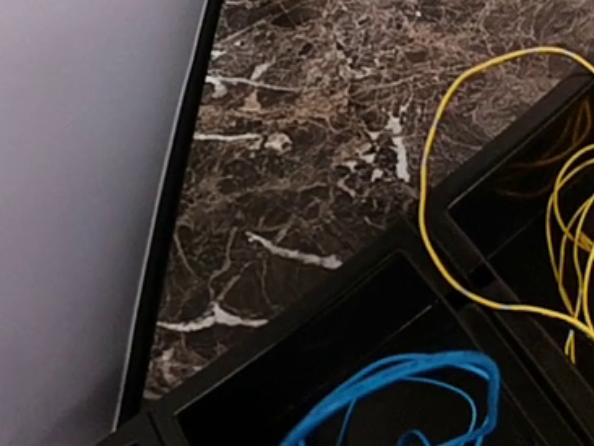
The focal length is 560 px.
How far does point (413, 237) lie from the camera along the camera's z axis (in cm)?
18.3

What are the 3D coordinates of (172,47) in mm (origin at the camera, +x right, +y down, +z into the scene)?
(-96, -137, 414)

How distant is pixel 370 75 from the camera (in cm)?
30.8

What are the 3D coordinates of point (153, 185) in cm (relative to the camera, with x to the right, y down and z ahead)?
(-10.4, -2.7, 39.3)

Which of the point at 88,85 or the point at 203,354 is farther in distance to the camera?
the point at 88,85

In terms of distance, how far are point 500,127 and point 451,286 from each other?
12.9 centimetres

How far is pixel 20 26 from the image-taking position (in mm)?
278

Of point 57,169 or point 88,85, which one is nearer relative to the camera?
point 57,169

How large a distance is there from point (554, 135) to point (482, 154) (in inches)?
1.23

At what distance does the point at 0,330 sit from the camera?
26.8 centimetres

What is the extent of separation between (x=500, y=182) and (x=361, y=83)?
0.140m

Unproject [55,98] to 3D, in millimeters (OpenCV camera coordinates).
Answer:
(-144, -75, 306)

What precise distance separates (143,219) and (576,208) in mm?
280

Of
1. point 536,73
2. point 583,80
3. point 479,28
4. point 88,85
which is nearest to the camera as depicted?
point 583,80

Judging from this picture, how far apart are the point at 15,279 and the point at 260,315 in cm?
13.7

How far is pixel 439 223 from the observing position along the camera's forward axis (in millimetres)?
180

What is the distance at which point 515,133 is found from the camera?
0.591ft

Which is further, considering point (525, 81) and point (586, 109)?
point (525, 81)

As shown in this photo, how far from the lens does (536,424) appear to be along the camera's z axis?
0.486ft

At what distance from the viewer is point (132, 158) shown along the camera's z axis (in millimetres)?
373

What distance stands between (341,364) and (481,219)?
0.085 meters

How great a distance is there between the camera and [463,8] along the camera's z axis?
29.9 centimetres

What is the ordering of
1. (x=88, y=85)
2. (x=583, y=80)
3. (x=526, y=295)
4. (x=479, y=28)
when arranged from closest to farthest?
1. (x=583, y=80)
2. (x=526, y=295)
3. (x=479, y=28)
4. (x=88, y=85)
